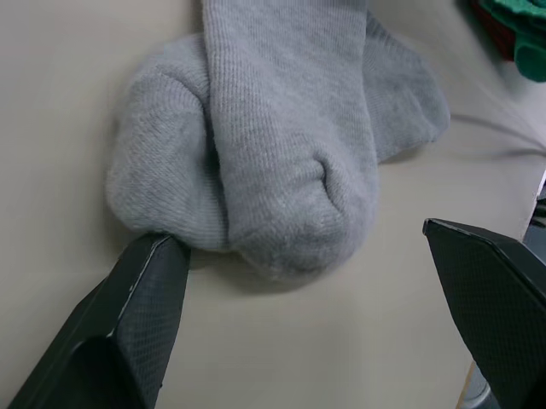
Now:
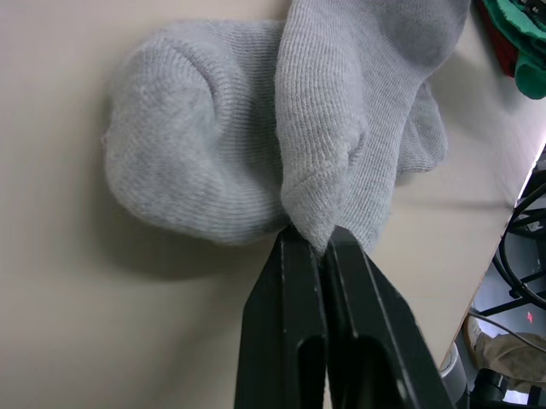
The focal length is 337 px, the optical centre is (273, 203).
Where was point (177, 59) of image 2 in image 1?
moved
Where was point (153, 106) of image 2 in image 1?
moved
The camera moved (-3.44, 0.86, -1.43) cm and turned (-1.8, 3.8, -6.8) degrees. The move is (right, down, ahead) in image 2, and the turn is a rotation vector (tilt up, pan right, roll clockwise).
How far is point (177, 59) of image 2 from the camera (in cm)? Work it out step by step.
Same point in image 1: it moved, so can't triangulate
Depth ~ 7.1 cm
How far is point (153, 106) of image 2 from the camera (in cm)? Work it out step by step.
Same point in image 1: it moved, so can't triangulate
Depth ~ 6.5 cm
